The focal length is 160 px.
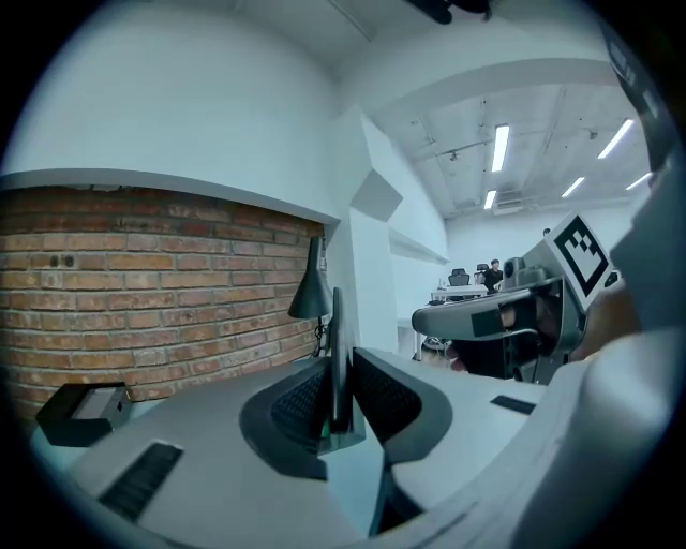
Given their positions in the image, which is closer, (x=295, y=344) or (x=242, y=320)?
(x=242, y=320)

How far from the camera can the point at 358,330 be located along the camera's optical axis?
0.73m

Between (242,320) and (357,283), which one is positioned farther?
(357,283)

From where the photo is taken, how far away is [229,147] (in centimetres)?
38.5

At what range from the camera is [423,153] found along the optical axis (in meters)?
2.15

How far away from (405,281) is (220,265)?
177.6cm

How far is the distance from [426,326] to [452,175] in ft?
13.34

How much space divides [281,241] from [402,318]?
1.06 meters

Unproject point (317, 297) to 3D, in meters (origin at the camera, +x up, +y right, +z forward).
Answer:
(-0.070, -0.070, 0.426)

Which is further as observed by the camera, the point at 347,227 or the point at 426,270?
the point at 426,270

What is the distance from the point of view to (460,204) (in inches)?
157.37

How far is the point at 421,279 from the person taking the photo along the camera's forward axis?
2346 millimetres

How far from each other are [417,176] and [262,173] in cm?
293.3

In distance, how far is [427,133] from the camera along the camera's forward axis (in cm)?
173.7

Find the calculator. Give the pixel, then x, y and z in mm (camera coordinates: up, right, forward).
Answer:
(334, 360), at (-52, -5, 87)

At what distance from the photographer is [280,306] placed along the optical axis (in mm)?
639

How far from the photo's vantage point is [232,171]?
0.40 metres

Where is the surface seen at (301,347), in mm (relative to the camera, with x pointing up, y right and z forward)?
(-352, -194, 689)
